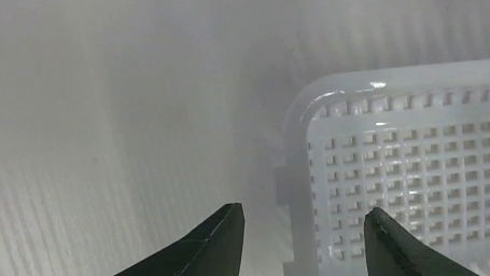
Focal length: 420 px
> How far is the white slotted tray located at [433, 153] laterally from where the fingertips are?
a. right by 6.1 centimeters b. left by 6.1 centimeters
a.
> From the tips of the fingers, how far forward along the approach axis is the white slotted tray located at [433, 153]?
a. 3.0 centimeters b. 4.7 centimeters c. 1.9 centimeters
b.
